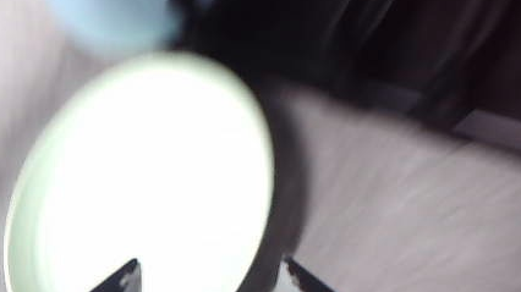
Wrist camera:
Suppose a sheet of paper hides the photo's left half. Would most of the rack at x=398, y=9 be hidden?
no
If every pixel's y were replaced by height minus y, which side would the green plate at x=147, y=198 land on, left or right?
left
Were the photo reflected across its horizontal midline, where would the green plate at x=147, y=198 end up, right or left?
left
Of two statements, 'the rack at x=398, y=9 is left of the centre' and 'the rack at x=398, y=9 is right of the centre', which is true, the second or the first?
the second
